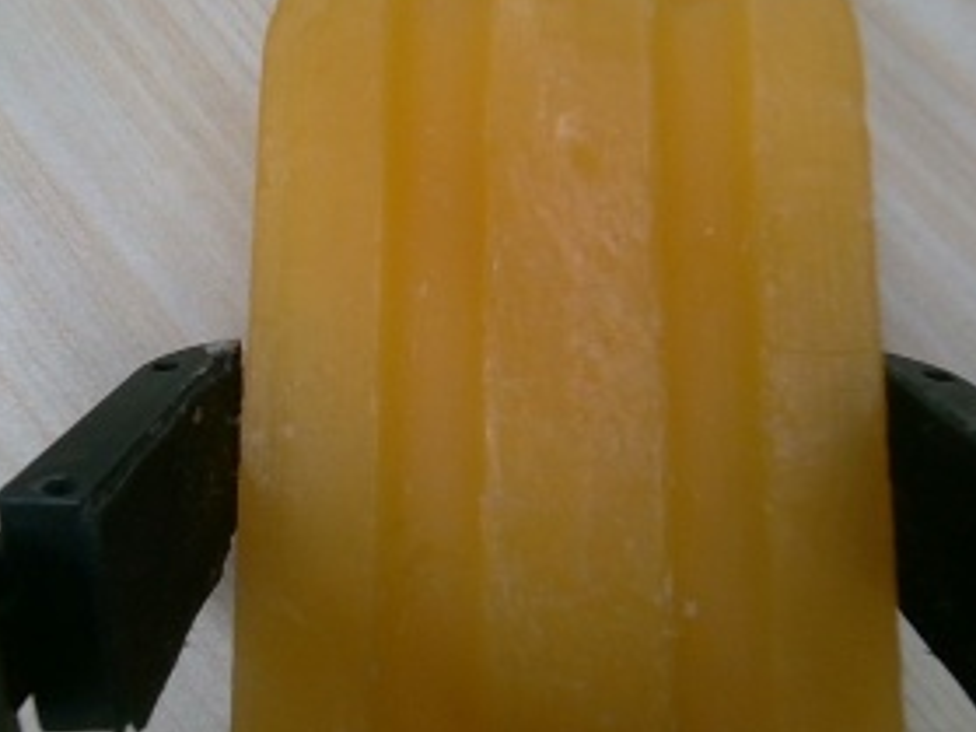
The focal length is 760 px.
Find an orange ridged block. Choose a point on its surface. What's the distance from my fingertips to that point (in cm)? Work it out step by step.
Where the fingertips would meet: pixel (520, 369), depth ≈ 11.2 cm
Orange ridged block: pixel (568, 541), depth ≈ 7.0 cm
Ahead = object depth − fingertip depth = 7.0 − 11.2 = -4.2 cm
Right of the fingertips ≈ 0.1 cm
Down from the fingertips ≈ 1.3 cm
Distance = √(ahead² + right² + down²) = √((-4.2)² + 0.1² + 1.3²) = 4.4 cm
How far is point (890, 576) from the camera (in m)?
0.072
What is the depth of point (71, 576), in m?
0.061
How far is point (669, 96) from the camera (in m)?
0.092
